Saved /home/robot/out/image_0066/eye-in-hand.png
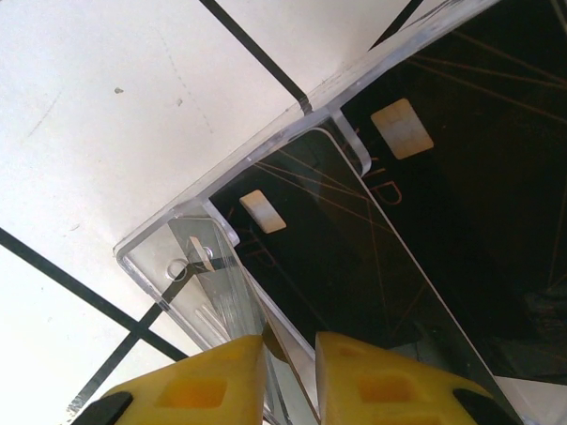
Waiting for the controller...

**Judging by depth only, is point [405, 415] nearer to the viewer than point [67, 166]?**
yes

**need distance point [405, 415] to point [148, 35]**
12.6 centimeters

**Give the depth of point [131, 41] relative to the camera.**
11.9 centimeters

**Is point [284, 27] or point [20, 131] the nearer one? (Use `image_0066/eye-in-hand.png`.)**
point [20, 131]

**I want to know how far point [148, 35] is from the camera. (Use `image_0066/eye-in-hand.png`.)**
12.0 centimeters

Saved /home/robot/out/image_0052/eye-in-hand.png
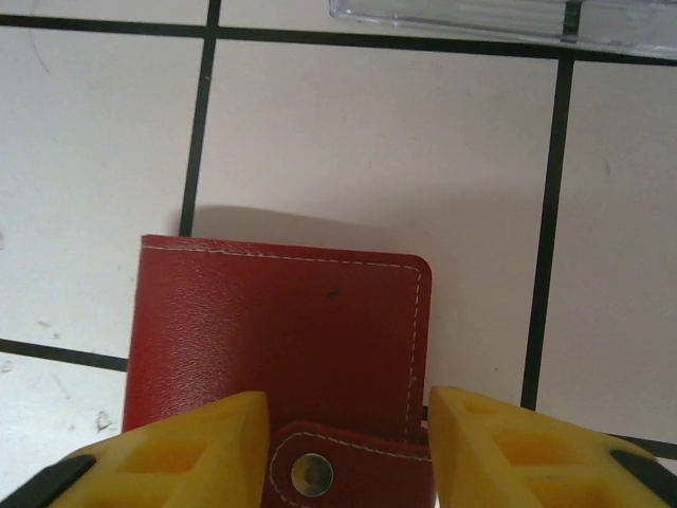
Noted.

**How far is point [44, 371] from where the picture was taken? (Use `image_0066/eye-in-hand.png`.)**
11.7 centimeters

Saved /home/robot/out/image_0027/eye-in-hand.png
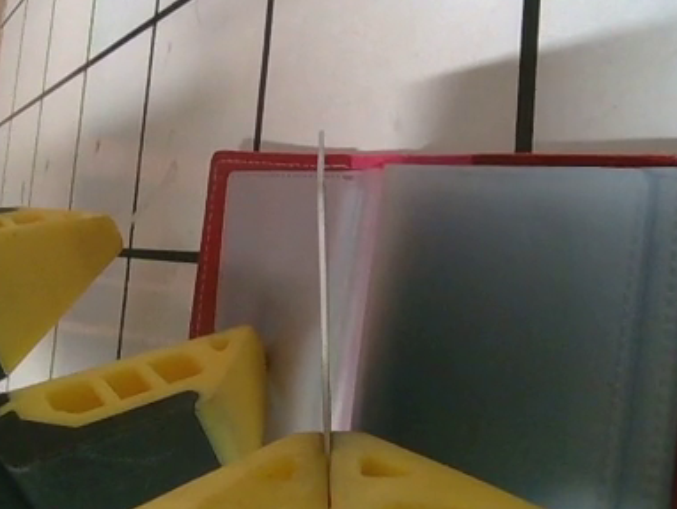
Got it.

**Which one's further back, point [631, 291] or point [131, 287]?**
point [131, 287]

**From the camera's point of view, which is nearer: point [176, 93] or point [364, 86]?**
point [364, 86]

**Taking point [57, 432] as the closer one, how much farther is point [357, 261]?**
2.2 centimeters

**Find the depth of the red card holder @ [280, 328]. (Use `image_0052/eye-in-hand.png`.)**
9.9 centimeters

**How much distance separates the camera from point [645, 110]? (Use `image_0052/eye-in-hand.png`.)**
10.8 centimeters

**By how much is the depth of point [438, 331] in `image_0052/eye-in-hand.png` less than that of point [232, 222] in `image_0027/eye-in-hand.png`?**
8.5 centimeters

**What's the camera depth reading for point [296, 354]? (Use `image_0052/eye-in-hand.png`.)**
9.8 centimeters

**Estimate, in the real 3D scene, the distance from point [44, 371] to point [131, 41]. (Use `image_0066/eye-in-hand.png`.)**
11.0 centimeters

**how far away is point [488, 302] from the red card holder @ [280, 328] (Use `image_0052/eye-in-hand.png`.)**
5.5 centimeters

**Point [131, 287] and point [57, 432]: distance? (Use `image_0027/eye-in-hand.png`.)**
15.4 centimeters

